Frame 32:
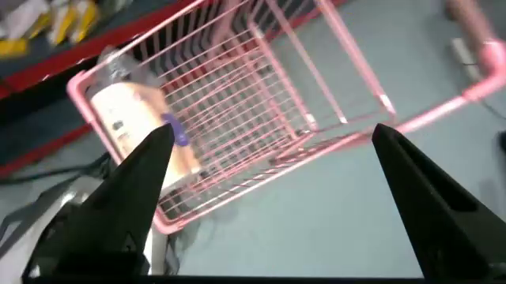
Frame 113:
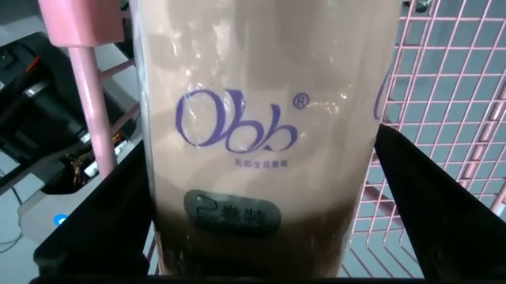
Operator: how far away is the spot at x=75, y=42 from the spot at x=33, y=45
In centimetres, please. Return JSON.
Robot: {"answer_cm": 61.3}
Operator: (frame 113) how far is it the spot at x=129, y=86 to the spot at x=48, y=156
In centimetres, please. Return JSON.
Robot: {"answer_cm": 25.9}
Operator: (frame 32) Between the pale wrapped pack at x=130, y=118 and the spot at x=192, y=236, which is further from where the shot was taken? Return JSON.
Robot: {"answer": "spot at x=192, y=236"}
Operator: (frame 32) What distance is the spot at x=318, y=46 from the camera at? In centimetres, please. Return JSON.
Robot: {"answer_cm": 127.4}
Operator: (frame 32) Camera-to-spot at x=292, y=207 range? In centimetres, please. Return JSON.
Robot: {"answer_cm": 119.9}
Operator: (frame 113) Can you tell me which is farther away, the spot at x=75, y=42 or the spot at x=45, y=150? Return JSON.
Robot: {"answer": "spot at x=45, y=150"}
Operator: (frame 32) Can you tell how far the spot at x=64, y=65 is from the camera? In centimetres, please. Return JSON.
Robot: {"answer_cm": 66.9}
